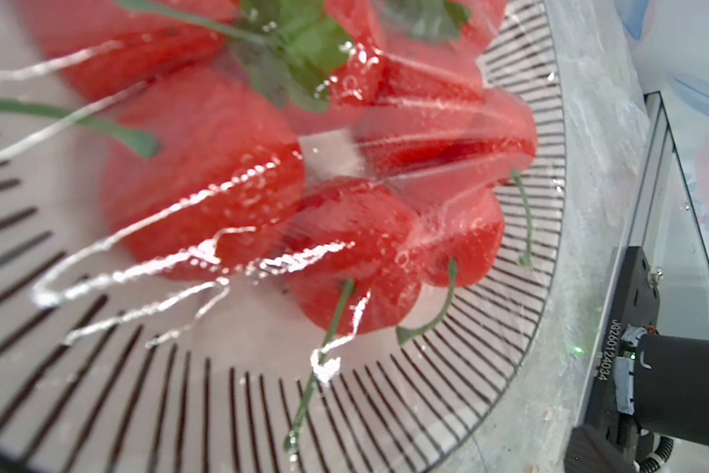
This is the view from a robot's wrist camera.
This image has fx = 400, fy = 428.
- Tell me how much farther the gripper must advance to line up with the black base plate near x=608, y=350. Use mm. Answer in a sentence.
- The approach-axis offset between the TCP and the black base plate near x=608, y=350 is 148 millimeters.
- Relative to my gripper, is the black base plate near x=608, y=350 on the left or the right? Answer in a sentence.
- With the gripper as reference, the black base plate near x=608, y=350 sits to the right.
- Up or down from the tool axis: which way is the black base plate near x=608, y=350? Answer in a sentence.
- In the tool frame, the vertical direction toward the black base plate near x=608, y=350 is down.
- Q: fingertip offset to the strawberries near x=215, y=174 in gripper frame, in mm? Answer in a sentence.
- The three-part move needed to put the fingertips on the strawberries near x=215, y=174 is 38 millimeters to the left, 59 millimeters up and 11 millimeters forward.
